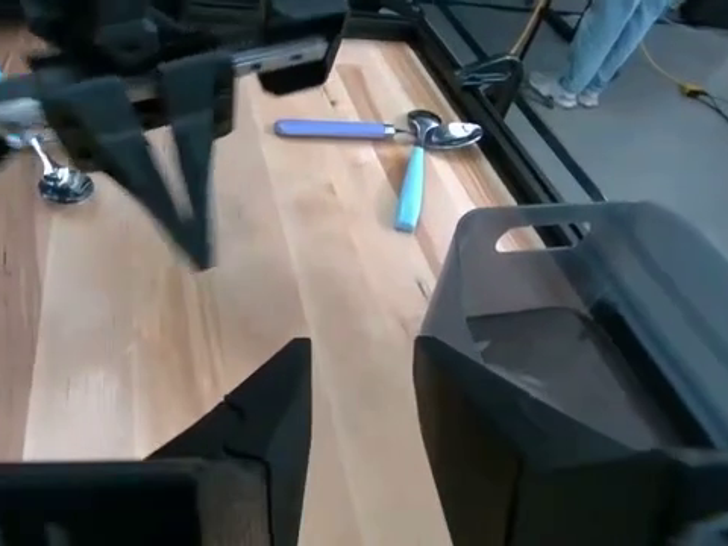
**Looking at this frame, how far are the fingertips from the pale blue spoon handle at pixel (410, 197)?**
24.9 cm

